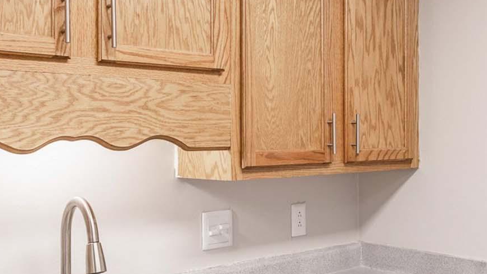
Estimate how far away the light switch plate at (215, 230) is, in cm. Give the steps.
Endpoints: (217, 210), (217, 249)
True size ~ 13.7 cm
Size in pixels = 249 - 210 = 39 px
Focal length ~ 610 px
Depth = focal length * true size / size in pixels = 610 * 13.7 / 39 = 214.3 cm
